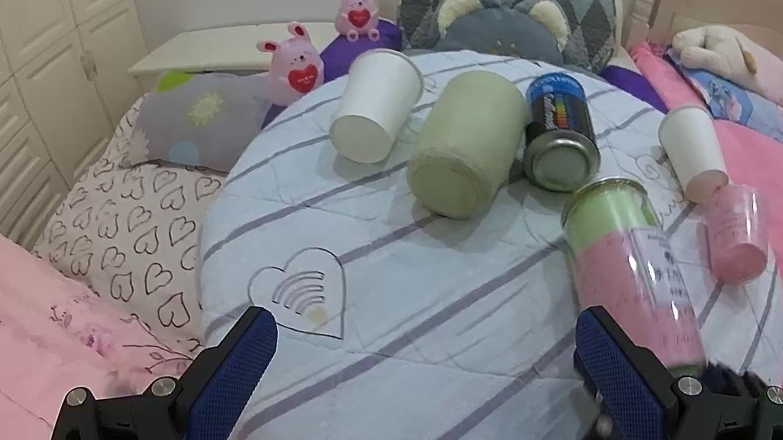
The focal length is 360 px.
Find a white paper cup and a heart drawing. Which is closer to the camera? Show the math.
White paper cup: pixel (384, 82), depth ≈ 28.4 cm
Heart drawing: pixel (306, 291), depth ≈ 20.8 cm
Depths: 20.8 < 28.4
Answer: heart drawing
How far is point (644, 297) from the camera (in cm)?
15.4
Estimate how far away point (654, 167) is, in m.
0.322
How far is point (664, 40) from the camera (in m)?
0.982
